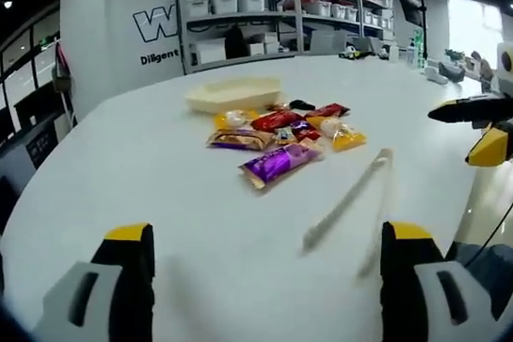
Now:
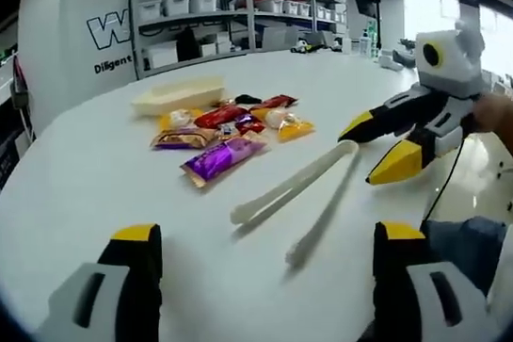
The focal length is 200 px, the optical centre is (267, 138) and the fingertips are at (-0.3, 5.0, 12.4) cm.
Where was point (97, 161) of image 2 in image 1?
[148, 153]
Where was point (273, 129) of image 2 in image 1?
[328, 138]
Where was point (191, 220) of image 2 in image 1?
[249, 220]
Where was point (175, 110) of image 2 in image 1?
[231, 110]
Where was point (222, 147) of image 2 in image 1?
[281, 152]
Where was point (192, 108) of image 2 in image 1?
[248, 110]
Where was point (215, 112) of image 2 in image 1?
[271, 116]
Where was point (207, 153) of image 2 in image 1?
[267, 156]
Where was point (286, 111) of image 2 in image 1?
[340, 121]
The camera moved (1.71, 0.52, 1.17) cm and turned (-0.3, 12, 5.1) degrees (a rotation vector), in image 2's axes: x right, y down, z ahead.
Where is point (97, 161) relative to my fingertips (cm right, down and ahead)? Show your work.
Same point in image 1: (148, 153)
Lens distortion: too large to triangulate
Depth by eye ≈ 20.4 cm
Right of the camera ≈ -24.2 cm
Down from the camera ≈ 3.3 cm
Offset = (right, down, depth) − fingertips = (-24.2, 3.3, 20.4) − (-0.3, 5.0, 12.4) = (-23.9, -1.7, 8.0) cm
Between the fingers? no
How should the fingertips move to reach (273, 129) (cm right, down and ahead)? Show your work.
Same point in image 1: (328, 138)
Lens distortion: too large to triangulate
Depth by eye ≈ 25.4 cm
Right of the camera = (x − centre x) × depth / focal length = (273 − 267) × 25.4 / 200 = 0.8 cm
Down from the camera = (y − centre y) × depth / focal length = (129 − 138) × 25.4 / 200 = -1.1 cm
Offset = (right, down, depth) − fingertips = (0.8, -1.1, 25.4) − (-0.3, 5.0, 12.4) = (1.1, -6.1, 13.0) cm
Between the fingers? no
